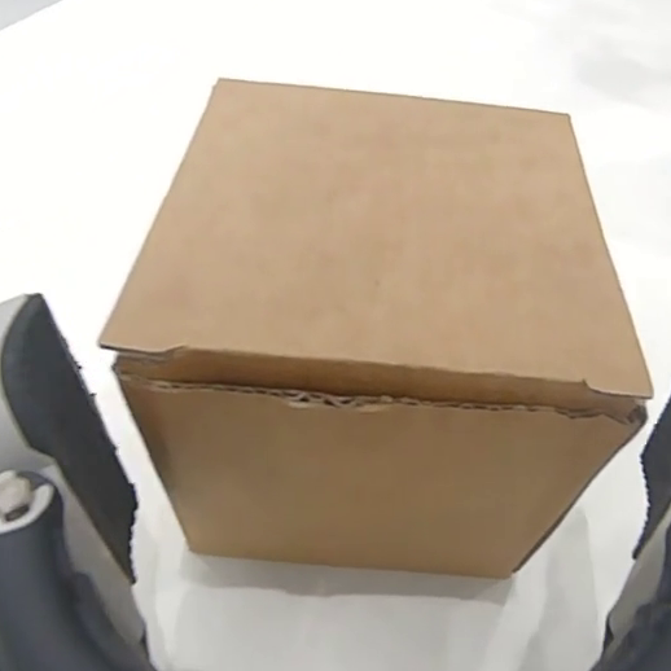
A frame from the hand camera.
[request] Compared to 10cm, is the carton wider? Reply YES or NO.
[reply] NO
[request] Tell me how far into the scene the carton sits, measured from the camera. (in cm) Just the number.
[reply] 9.6
